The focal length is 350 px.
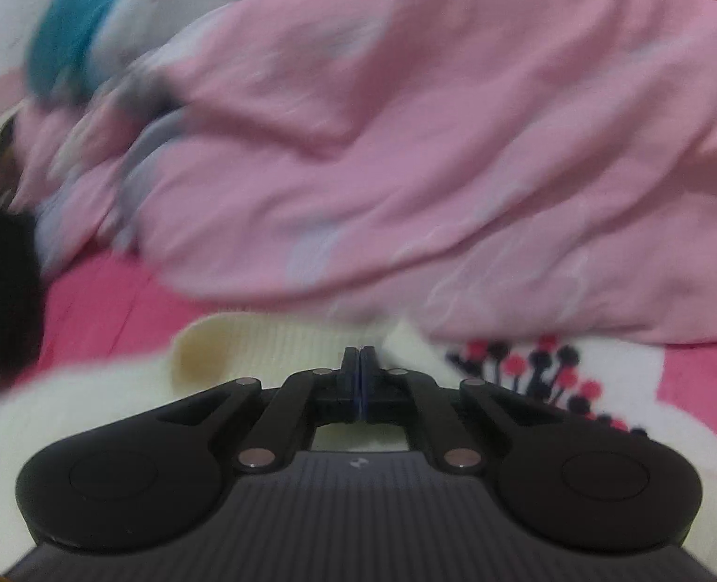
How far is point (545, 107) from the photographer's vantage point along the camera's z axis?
0.132m

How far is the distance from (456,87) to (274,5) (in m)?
0.159

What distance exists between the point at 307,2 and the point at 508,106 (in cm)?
16.5

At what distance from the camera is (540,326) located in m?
0.138

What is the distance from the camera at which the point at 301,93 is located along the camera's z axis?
209 millimetres

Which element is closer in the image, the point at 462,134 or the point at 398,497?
the point at 398,497

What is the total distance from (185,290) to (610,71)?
0.296 m

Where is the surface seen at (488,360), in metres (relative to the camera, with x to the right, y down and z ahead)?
(0.057, 0.031, 0.143)

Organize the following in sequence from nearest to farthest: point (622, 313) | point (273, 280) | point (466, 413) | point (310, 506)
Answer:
point (310, 506) < point (466, 413) < point (622, 313) < point (273, 280)

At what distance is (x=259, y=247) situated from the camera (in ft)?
0.656

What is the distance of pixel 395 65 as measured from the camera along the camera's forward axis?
0.182 metres

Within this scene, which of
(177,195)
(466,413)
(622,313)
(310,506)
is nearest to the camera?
(310,506)

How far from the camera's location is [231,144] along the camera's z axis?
0.237 meters

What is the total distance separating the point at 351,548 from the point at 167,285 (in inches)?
10.36

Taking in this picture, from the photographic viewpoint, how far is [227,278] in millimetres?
205

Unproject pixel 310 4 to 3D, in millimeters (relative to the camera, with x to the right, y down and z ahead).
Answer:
(-34, -201, 182)

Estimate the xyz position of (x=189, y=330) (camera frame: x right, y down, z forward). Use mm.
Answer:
(-79, 19, 150)

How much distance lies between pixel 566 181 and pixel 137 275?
0.337 metres

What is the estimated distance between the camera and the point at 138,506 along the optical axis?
0.128 ft

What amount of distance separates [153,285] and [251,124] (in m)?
0.155

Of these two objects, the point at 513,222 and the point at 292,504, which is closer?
the point at 292,504

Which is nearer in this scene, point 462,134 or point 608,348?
point 608,348

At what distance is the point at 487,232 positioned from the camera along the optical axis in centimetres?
14.7
